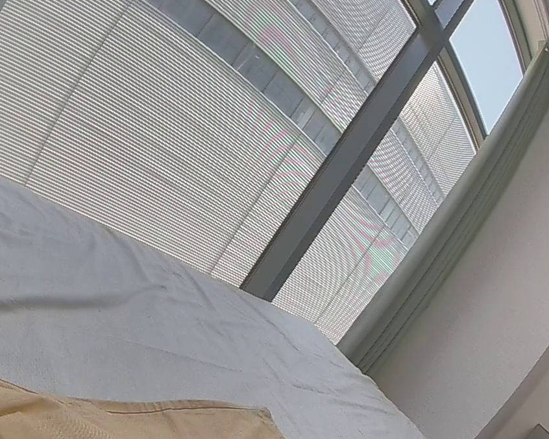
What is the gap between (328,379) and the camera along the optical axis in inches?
35.53

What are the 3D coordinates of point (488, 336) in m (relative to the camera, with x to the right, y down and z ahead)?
(1.304, 0.610, 1.775)

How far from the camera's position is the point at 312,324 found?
164.9cm

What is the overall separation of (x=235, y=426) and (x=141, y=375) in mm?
148

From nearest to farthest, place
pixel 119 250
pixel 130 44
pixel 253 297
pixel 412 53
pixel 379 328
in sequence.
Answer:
1. pixel 119 250
2. pixel 130 44
3. pixel 253 297
4. pixel 412 53
5. pixel 379 328

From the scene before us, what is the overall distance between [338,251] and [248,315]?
0.83 m

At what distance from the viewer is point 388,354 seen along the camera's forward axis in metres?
2.02

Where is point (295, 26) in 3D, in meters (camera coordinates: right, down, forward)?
(0.097, -0.791, 1.364)

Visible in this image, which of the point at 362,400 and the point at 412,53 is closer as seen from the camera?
the point at 362,400

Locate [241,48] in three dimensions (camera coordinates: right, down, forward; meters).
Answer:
(-0.111, -0.650, 1.269)

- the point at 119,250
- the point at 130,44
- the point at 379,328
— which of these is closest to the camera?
the point at 119,250

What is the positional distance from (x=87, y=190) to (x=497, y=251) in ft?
7.49

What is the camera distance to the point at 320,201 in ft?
5.10

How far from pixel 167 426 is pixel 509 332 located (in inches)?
82.51

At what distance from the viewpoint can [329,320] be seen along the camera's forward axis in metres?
1.86

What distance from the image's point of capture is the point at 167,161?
123.1 cm

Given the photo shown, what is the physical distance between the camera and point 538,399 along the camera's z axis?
188.4 cm

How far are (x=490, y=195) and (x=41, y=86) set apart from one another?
7.965ft

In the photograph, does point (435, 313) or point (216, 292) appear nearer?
point (216, 292)

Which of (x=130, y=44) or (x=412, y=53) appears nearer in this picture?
(x=130, y=44)

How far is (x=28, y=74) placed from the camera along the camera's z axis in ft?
2.90

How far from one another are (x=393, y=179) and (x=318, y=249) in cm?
57.3

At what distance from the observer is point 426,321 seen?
2.05 meters
